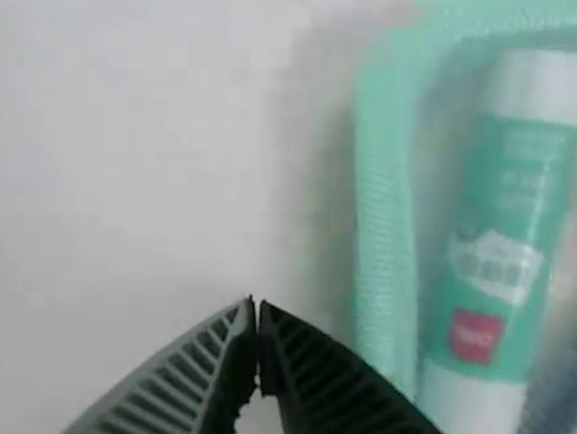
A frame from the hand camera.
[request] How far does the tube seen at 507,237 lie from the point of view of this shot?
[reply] 14.2 cm
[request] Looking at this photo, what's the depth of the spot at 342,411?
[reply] 9.8 cm
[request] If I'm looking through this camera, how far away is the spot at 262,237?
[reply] 14.9 cm
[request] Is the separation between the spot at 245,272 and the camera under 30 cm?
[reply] yes
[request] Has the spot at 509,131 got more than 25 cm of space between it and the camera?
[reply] no
